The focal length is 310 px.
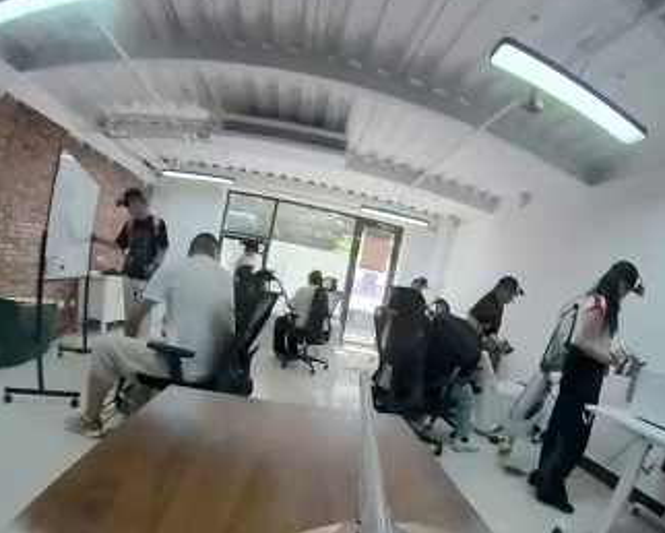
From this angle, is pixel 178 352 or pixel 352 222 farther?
pixel 352 222

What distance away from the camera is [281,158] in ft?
14.546

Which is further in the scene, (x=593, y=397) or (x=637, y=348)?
(x=637, y=348)

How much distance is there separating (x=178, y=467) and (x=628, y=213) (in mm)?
4038

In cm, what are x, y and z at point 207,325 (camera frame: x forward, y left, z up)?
(162.6, 67.0, -28.7)

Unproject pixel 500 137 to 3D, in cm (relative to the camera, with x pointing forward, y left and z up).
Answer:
(300.8, -164.6, 141.0)

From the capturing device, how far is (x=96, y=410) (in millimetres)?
1579

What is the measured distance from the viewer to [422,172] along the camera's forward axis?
4.925m

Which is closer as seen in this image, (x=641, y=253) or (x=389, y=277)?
(x=641, y=253)

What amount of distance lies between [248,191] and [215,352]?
4.732 meters

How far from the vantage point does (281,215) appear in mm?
5782

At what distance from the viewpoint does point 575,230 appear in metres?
3.302

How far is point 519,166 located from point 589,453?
356.0 cm

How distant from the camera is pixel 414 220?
5.457m

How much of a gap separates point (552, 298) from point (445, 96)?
8.568 feet

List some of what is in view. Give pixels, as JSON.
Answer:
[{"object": "holder", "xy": [368, 521]}]

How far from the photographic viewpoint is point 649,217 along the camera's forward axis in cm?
227.5

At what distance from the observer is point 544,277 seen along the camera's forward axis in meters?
3.613
